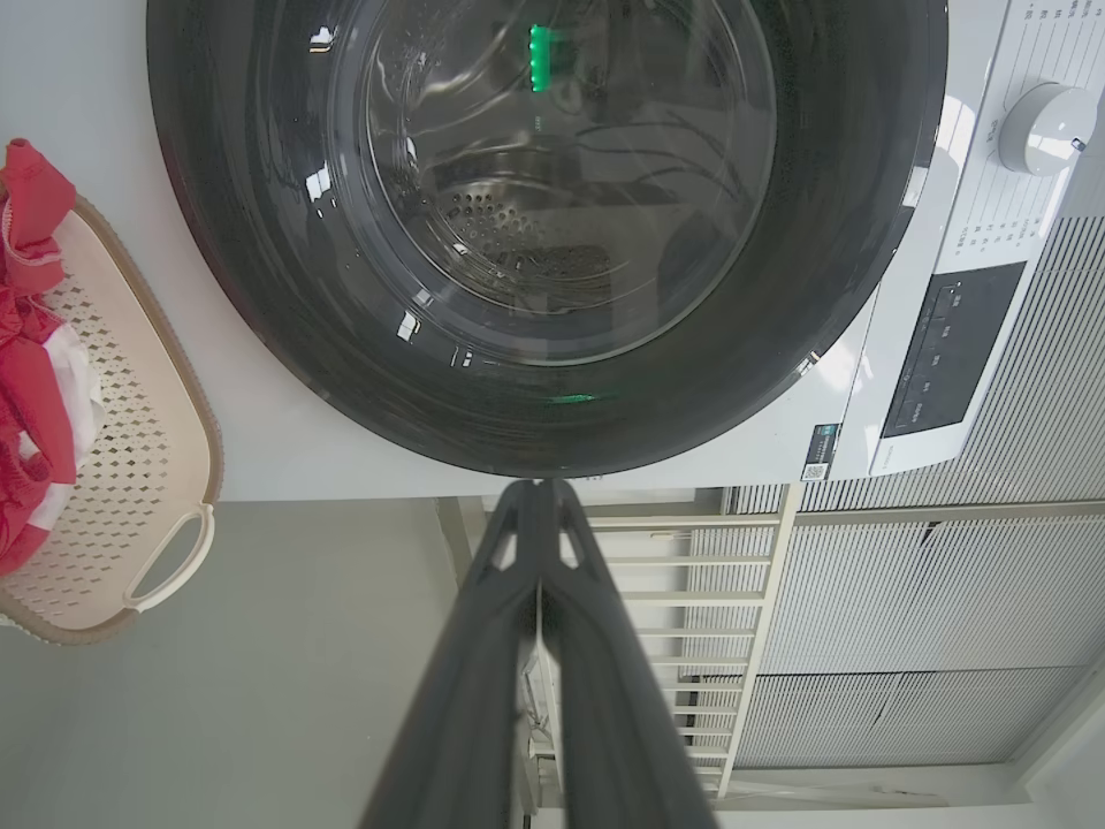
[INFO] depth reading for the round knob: 34 cm.
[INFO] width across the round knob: 5 cm.
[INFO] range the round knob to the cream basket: 72 cm.
